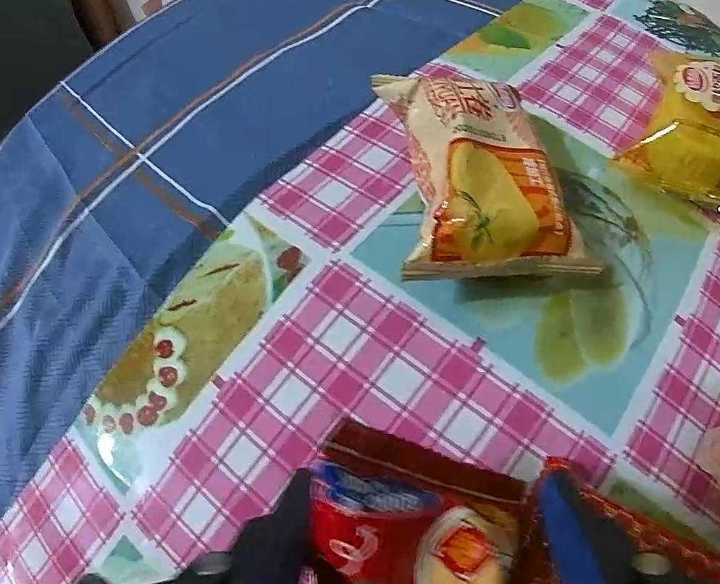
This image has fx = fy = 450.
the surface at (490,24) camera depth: 23.3 centimeters
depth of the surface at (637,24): 21.5 centimeters
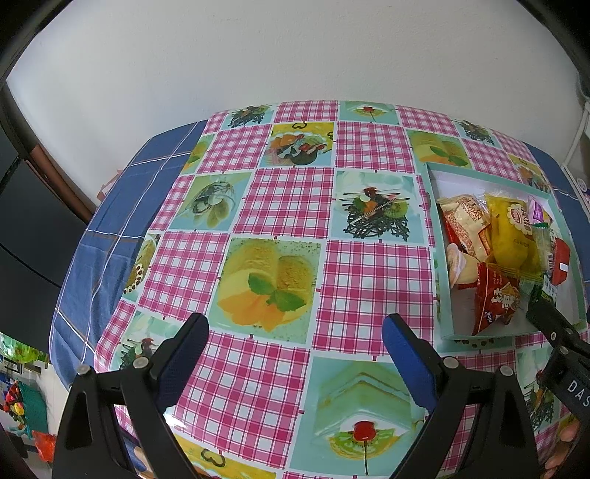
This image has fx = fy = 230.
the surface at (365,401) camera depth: 16.6 centimeters
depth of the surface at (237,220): 30.1 centimeters
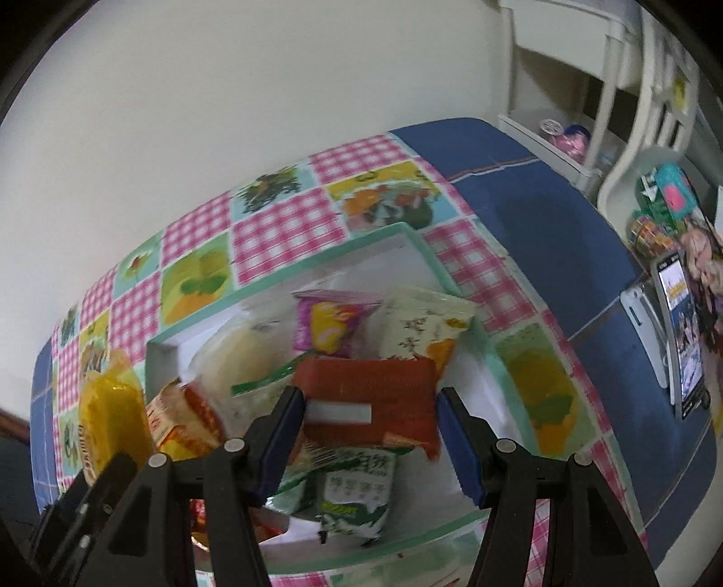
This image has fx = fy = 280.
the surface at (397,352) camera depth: 18.9 centimeters
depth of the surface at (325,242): 27.3 centimeters
